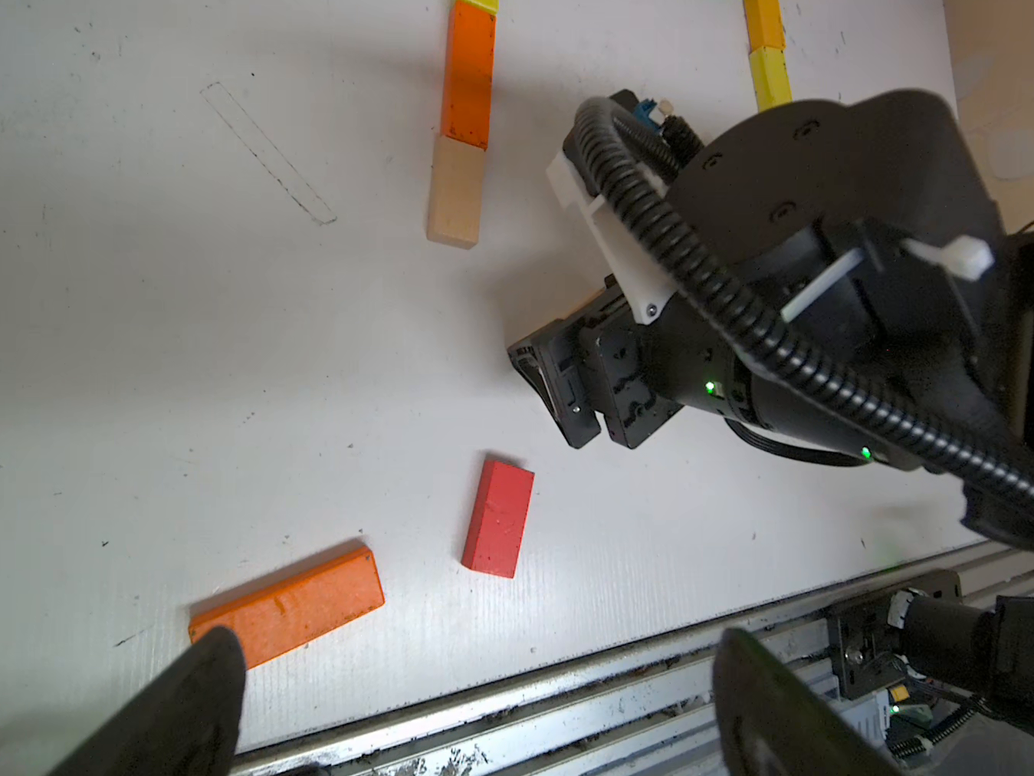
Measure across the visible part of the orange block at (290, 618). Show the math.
Physical size ≈ 3.1 cm
Edge pixels: (276, 584), (301, 645)
Size in the image = √((301 - 276)² + (645 - 584)²) = 66 px
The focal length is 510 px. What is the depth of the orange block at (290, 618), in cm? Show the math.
Distance = focal length × physical size / size in the image = 510 × 3.1 / 66 = 24.0 cm
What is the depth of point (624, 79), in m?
0.40
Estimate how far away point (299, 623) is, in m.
0.25
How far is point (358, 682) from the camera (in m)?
0.27
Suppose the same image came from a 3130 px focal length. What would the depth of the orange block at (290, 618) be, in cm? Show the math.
Distance = focal length × physical size / size in the image = 3130 × 3.1 / 66 = 147.0 cm
